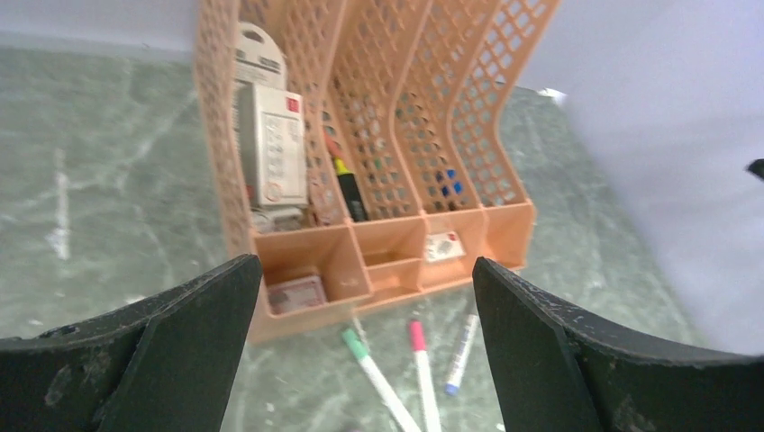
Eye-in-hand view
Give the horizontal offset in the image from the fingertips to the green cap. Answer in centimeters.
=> left: 1.9 cm
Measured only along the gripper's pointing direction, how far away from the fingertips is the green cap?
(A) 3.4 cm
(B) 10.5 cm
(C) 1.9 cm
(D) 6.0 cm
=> (D)
